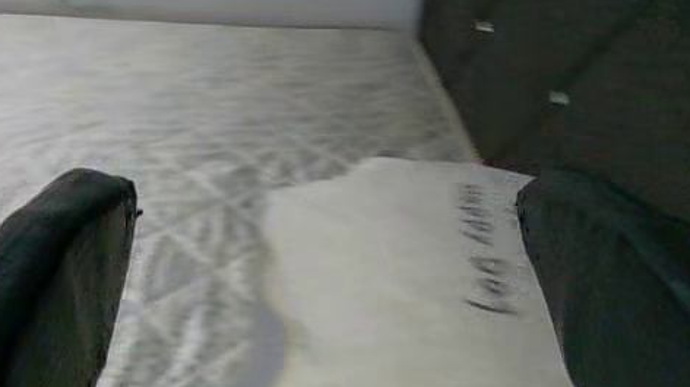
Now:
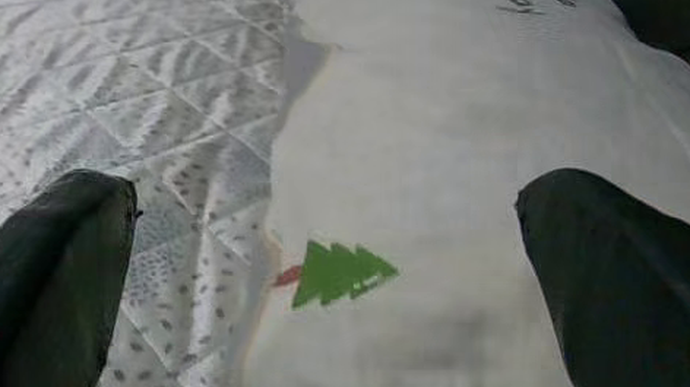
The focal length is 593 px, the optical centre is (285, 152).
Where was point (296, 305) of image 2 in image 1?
out of view
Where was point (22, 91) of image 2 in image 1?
out of view
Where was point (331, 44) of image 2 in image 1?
[294, 329]
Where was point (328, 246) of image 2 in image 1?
out of view
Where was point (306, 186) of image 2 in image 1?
out of view
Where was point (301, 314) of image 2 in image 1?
out of view
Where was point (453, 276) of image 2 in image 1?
out of view
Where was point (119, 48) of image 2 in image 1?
hidden
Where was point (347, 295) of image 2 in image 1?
out of view
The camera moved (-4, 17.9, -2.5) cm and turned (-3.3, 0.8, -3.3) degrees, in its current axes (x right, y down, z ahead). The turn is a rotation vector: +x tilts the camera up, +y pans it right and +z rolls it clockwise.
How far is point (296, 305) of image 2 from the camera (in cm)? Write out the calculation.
In image 1: out of view, so can't triangulate
Estimated depth: about 25.6 cm
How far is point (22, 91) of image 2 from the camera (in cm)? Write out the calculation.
In image 1: out of view, so can't triangulate
Estimated depth: about 57.8 cm
